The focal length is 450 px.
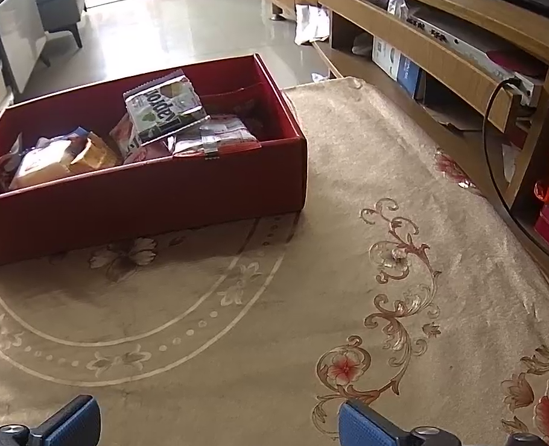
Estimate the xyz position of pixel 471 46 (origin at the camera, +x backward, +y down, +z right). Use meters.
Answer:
(-0.581, -0.267, 0.290)

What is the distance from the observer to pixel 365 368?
0.259 m

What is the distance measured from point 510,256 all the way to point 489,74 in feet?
1.037

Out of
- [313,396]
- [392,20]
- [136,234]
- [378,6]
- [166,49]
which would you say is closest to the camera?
[313,396]

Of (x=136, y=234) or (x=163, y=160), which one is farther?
(x=136, y=234)

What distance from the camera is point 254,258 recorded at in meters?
0.326

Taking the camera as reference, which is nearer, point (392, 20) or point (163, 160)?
point (163, 160)

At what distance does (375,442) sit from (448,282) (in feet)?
0.761

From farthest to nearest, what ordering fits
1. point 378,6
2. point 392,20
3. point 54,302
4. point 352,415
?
point 378,6 > point 392,20 > point 54,302 > point 352,415

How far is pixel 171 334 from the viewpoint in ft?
0.916

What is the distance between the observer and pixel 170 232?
0.349m

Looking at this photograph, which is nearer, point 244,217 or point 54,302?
point 54,302

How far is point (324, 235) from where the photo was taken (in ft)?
1.122

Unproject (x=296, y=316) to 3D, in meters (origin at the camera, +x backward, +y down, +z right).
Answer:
(-0.288, 0.061, 0.015)

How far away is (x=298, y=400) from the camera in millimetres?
245

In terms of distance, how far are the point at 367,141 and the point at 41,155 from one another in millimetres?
302

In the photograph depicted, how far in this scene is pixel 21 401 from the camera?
238mm

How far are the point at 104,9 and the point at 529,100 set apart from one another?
7.890 feet

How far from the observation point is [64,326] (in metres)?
0.283

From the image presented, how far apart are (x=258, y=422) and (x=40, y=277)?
0.680ft

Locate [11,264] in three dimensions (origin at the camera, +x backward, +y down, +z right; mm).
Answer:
(-328, 28, -217)

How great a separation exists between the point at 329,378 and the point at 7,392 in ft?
0.688

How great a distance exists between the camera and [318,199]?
373 mm
